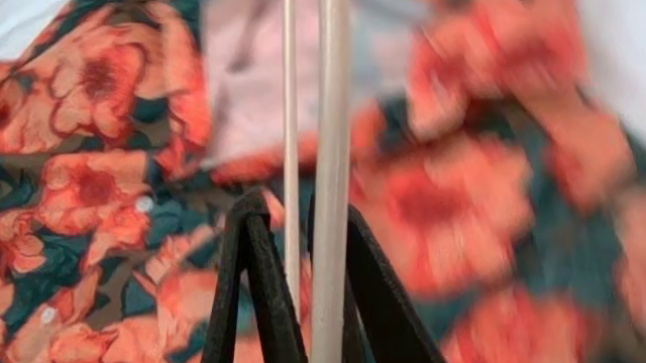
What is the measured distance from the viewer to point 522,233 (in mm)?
310

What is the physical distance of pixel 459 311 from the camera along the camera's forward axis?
0.299 m

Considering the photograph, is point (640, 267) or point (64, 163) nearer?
point (640, 267)

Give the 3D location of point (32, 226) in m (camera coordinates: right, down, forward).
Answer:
(-0.210, 0.032, 0.444)

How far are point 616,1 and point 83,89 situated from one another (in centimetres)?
36.6

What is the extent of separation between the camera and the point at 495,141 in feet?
1.127

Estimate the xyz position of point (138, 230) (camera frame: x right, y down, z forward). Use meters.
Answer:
(-0.118, 0.031, 0.401)

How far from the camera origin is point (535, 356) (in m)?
0.273

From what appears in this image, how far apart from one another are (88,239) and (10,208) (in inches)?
4.02

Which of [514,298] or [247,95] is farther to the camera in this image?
[247,95]

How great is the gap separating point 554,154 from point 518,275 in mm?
65

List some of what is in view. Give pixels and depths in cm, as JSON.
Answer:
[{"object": "shirt", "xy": [54, 276], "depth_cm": 42.5}]

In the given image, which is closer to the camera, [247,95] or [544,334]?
[544,334]

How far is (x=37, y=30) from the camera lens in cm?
62.9

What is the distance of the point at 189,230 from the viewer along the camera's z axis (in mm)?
387

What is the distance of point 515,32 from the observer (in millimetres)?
350

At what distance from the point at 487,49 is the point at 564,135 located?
61mm

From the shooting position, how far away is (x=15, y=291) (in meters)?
0.428
